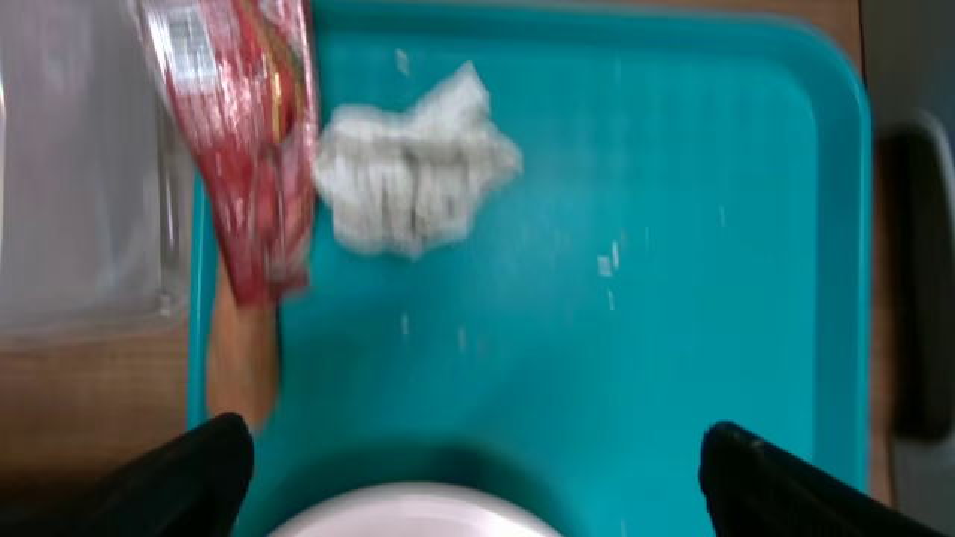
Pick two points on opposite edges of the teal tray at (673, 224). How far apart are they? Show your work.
Physical size ≈ 25.7 cm
Edges: (312, 268), (869, 274)
Size in pixels = sqrt((869 - 312)^2 + (274 - 268)^2) = 557 px
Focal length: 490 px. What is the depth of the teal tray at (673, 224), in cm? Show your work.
Depth = focal length * physical size / size in pixels = 490 * 25.7 / 557 = 22.6 cm
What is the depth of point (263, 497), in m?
0.216
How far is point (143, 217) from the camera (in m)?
0.210
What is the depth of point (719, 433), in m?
0.090
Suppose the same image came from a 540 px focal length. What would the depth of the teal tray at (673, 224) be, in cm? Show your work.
Depth = focal length * physical size / size in pixels = 540 * 25.7 / 557 = 24.9 cm
